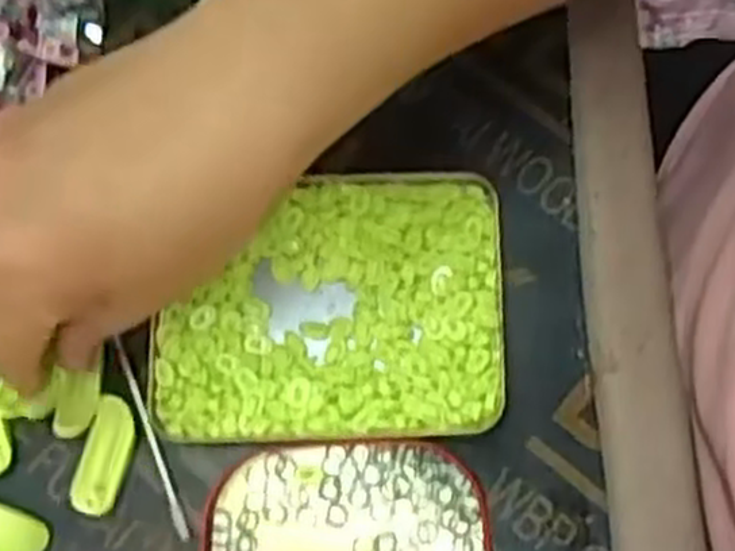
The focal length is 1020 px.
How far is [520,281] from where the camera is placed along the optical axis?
1.256ft

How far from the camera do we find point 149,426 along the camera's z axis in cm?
37.0

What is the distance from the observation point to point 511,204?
386 mm

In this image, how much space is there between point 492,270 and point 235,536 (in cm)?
13.3

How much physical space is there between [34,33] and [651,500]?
287 millimetres

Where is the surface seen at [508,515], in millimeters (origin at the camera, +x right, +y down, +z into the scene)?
(50, 85, 363)

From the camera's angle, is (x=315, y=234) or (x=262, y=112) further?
(x=315, y=234)

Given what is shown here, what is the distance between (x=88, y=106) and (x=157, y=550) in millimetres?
163

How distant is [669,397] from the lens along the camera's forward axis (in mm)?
363

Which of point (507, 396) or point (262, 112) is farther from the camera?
point (507, 396)

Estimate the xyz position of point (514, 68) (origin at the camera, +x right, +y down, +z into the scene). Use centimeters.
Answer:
(5.8, -8.2, 40.4)

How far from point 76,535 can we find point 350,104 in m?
0.184

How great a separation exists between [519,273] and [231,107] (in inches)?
5.43

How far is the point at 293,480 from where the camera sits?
37.0 centimetres

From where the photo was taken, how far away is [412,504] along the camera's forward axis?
366mm

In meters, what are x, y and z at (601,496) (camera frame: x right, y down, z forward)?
(0.083, 0.079, 0.362)

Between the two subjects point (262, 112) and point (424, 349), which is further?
point (424, 349)

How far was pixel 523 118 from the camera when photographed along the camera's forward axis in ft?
1.302

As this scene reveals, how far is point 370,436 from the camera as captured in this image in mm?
359

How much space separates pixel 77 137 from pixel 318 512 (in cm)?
15.8

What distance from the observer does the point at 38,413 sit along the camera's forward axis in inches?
14.02
